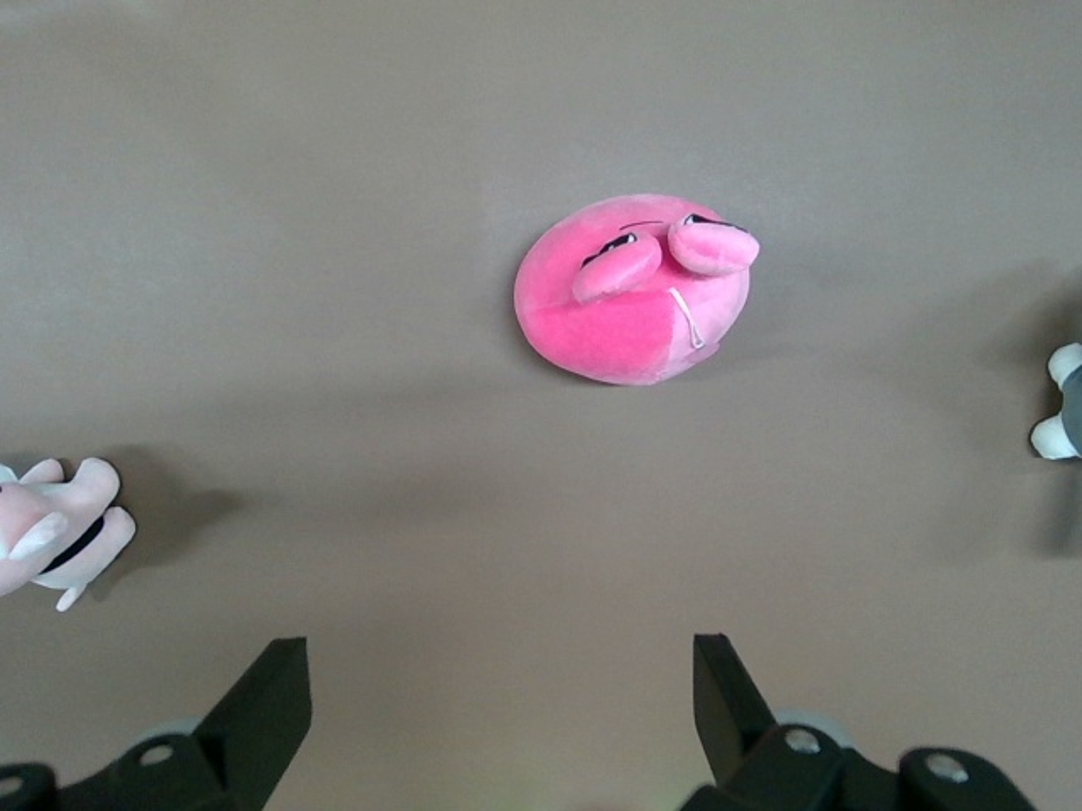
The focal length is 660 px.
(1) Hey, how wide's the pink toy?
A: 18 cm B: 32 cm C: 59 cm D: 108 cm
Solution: A
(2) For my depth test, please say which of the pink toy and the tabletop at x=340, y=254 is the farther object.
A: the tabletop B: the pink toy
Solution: A
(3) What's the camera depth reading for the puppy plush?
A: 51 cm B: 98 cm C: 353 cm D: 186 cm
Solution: A
